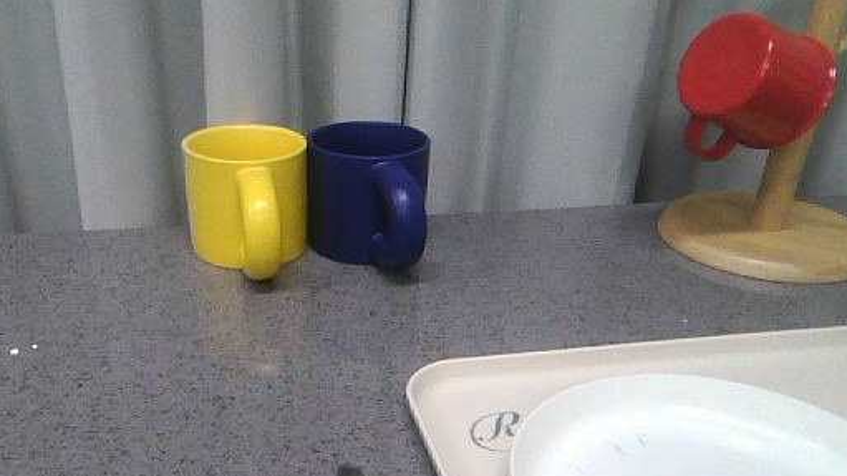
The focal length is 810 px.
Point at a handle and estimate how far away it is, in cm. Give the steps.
Position in the image: (398, 246)
Edge pixels: (398, 271), (401, 165)
Span in pixels = sqrt((401 - 398)^2 + (271 - 165)^2) = 106 px
Physical span: about 7.1 cm
Depth = focal length * physical span / span in pixels = 810 * 7.1 / 106 = 54.3 cm
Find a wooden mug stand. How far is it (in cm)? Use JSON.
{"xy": [766, 236], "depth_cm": 60.6}
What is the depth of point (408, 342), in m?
0.498
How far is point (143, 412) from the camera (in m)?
0.435
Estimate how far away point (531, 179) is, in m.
0.677
